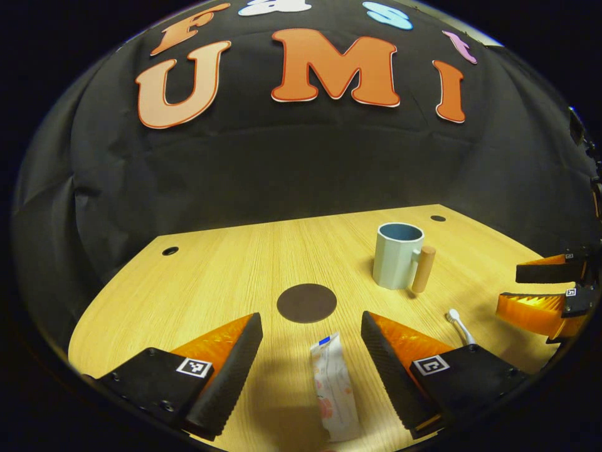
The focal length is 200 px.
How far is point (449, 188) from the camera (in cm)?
59.6
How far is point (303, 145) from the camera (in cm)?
46.1
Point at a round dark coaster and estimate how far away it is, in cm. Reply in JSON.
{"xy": [306, 302], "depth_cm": 28.0}
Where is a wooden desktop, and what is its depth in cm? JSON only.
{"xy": [234, 276], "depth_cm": 35.2}
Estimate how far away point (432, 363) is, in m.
0.058
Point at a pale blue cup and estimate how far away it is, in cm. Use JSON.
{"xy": [397, 255], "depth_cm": 26.1}
